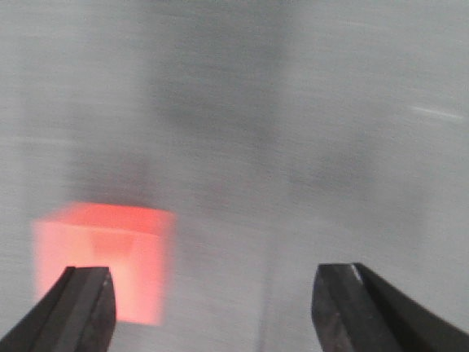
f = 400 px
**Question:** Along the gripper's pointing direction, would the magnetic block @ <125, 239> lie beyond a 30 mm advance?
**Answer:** Yes

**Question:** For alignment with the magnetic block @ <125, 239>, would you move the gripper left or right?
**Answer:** Left

